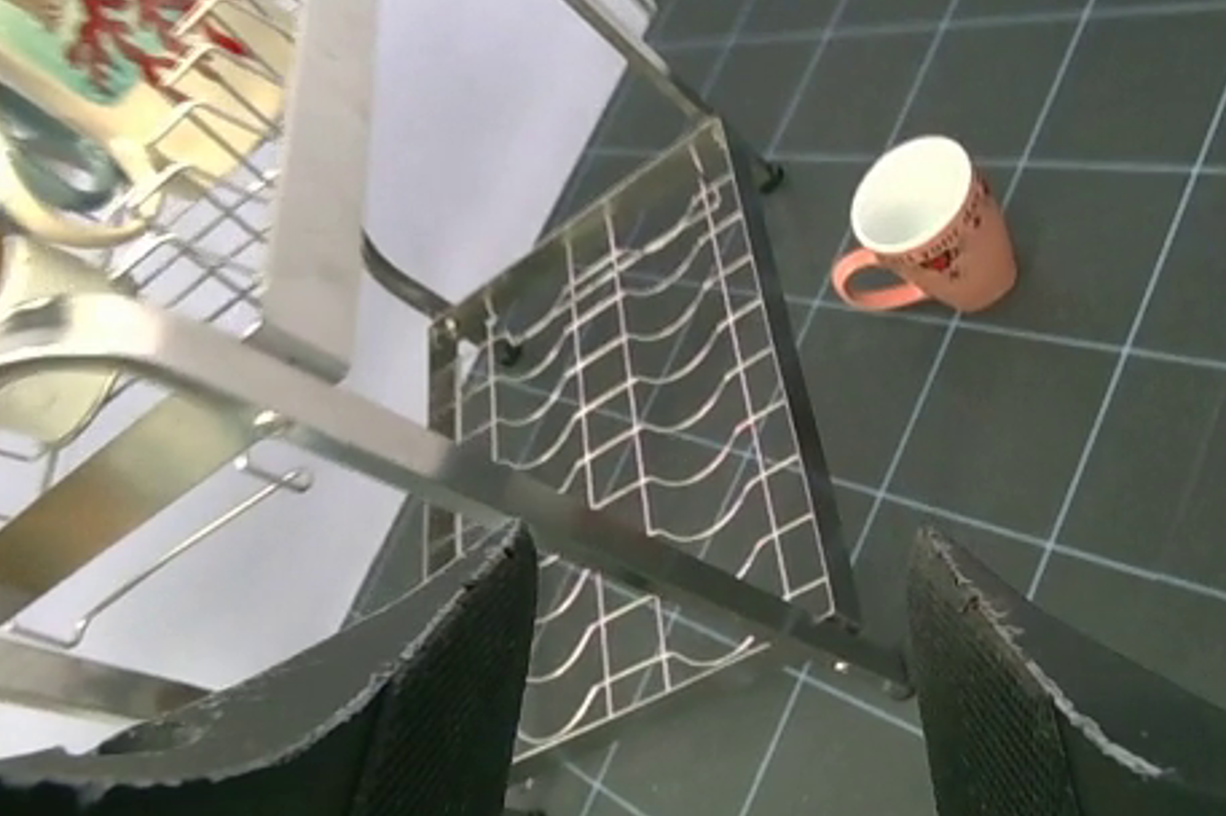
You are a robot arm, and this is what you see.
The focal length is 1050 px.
Input: Which way should the gripper drift, right or left, to bump into the cup?
Output: Right.
Input: If the image were mirrored left to right before planning, on which side, right or left, would the cup appear?
Output: Left.
